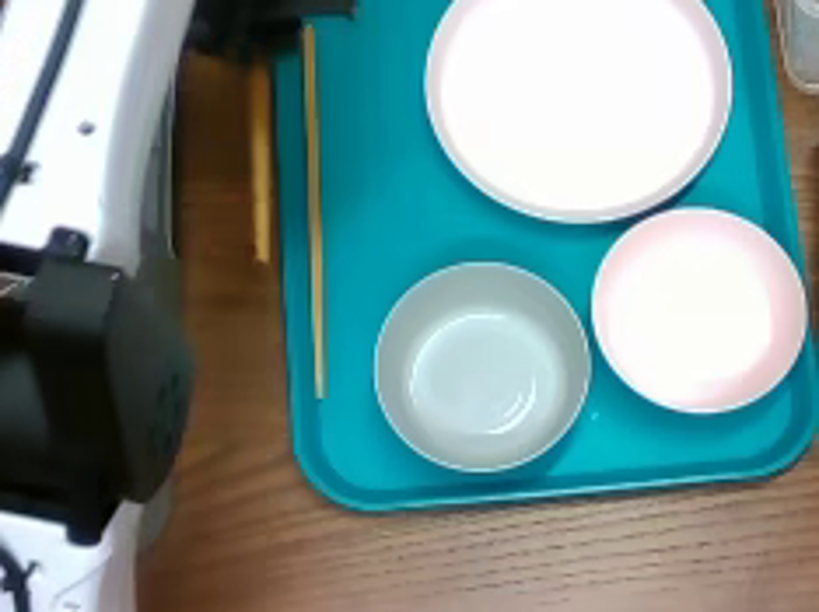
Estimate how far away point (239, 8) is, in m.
0.708
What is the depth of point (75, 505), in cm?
54.9
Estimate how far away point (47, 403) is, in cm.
51.1
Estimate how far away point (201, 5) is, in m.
0.707
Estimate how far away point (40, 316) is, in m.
0.483
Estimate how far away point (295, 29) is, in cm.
72.9
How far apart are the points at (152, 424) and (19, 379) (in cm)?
4.7
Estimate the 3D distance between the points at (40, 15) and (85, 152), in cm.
4.9
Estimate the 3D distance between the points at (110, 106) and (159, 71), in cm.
4.2
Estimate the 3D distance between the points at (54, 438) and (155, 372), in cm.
4.0
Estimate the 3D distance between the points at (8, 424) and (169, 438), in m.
0.061
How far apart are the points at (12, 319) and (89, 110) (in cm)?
9.2
